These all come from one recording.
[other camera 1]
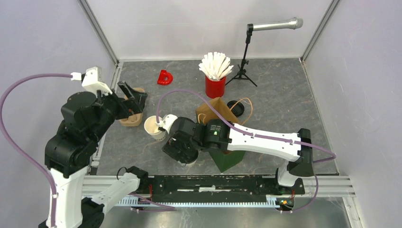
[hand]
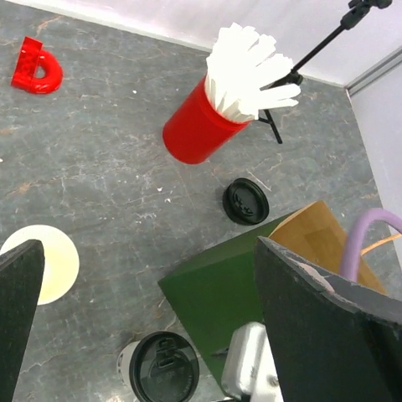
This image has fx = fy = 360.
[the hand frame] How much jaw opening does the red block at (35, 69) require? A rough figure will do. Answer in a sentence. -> I'd put it at 0.08m.
